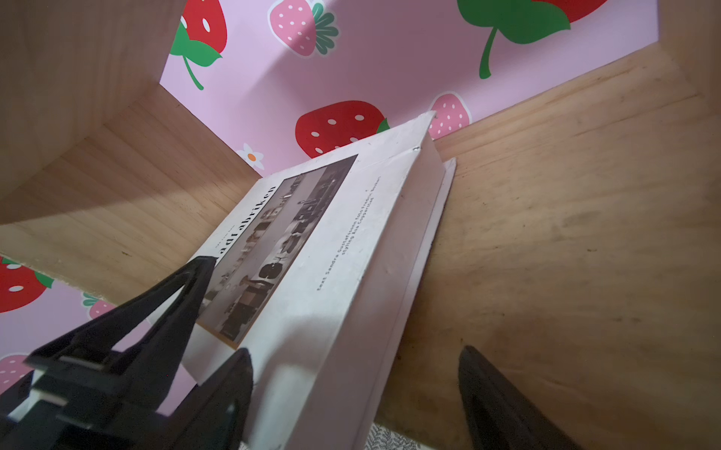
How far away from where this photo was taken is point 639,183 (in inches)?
4.05

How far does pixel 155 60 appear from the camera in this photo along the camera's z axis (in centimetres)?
22.9

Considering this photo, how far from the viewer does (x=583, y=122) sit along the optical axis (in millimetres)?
138

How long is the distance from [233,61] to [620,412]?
0.514 meters

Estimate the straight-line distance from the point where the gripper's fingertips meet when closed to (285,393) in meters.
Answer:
0.029

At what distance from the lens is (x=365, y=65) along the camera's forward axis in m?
0.355

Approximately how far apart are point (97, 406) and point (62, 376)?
0.070 ft

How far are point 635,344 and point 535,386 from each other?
0.031 meters

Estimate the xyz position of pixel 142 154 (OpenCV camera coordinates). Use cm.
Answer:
(-19.6, -5.6, 23.1)

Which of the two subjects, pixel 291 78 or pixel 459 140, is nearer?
pixel 459 140

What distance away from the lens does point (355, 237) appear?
13.6 cm

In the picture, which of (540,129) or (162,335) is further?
(540,129)

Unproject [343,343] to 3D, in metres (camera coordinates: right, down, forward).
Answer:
(-0.005, 0.048, 0.104)

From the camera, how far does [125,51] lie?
18.5 centimetres

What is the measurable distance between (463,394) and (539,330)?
3.7 cm

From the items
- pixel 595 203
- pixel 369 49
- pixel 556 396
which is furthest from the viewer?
pixel 369 49

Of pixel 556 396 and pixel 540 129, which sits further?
pixel 540 129

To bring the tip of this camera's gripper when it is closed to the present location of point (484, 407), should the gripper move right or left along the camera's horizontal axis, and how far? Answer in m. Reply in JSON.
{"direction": "right", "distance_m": 0.040}

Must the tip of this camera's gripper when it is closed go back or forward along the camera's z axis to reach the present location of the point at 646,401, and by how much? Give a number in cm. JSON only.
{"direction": "back", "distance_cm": 2.4}

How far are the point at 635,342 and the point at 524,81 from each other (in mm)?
334

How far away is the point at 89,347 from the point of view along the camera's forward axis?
0.393ft

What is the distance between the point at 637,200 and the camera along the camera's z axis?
100 mm

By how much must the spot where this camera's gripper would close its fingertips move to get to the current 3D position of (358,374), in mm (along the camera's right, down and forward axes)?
(2, 11, 12)

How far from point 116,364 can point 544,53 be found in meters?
0.437

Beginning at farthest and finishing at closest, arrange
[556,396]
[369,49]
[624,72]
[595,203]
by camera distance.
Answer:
[369,49]
[624,72]
[595,203]
[556,396]

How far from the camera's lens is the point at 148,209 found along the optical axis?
22.3 cm

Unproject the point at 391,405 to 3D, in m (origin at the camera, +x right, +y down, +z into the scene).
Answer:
(0.016, 0.078, 0.114)
